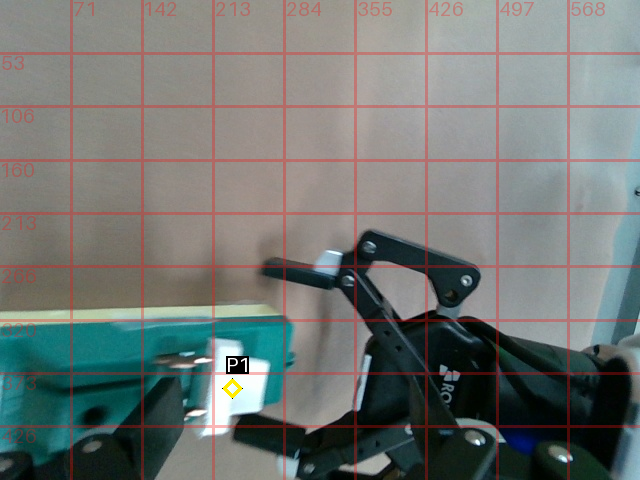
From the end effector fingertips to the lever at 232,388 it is 2.8 centimeters.
